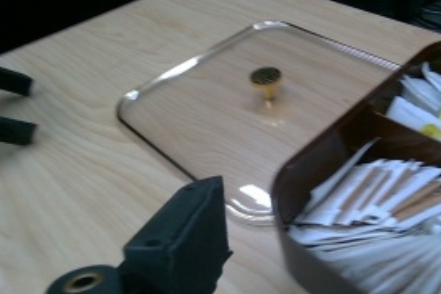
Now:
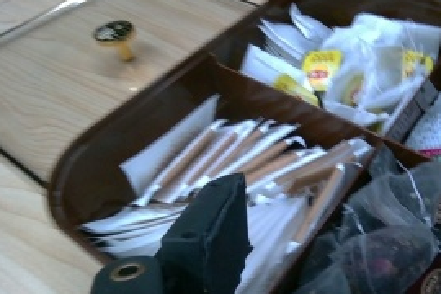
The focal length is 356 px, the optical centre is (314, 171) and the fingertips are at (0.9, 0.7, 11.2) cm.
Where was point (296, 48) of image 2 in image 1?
[434, 100]
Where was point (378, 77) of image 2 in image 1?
out of view
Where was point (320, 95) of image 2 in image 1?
out of view
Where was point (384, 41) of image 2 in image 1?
out of view
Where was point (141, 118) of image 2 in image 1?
[320, 153]
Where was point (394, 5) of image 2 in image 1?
out of view
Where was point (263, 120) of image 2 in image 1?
[414, 161]
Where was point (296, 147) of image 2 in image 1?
out of view
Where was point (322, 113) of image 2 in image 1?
out of view
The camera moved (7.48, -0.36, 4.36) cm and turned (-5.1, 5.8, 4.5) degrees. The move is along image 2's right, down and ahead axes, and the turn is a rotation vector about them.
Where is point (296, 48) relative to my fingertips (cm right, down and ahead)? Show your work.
Match in image 1: (434, 100)
Lens distortion: small
Corrected for the turn = (434, 100) rotated by (5.1, -5.8, -4.5) degrees = (390, 61)
Parallax in x = 390 - 296 = 94 px
Pixels from centre = 390 - 314 = 76 px
Depth = (focal length * move right - pixels from centre * move ahead) / parallax = (356 * 7.48 - 76 * 4.36) / 94 = (2662.88 - 331.36) / 94 = 2331.52 / 94 = 24.8 cm
Right of the camera = (x - centre x) * depth / focal length = (296 - 314) * 24.8 / 356 = -1.3 cm
Down from the camera = (y - centre y) * depth / focal length = (48 - 171) * 24.8 / 356 = -8.6 cm
From the fingertips = (right, down, depth) - fingertips = (-1.3, -8.6, 24.8) - (0.9, 0.7, 11.2) = (-2.2, -9.3, 13.6) cm
Between the fingers? no
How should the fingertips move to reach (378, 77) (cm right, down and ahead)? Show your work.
Match in image 1: out of view, so can't triangulate
Depth: about 22.2 cm
Right of the camera = (x - centre x) * depth / focal length = (378 - 314) * 22.2 / 356 = 4.0 cm
Down from the camera = (y - centre y) * depth / focal length = (77 - 171) * 22.2 / 356 = -5.9 cm
From the fingertips = (right, down, depth) - fingertips = (4.0, -5.9, 22.2) - (0.9, 0.7, 11.2) = (3.1, -6.6, 11.0) cm
Between the fingers? no
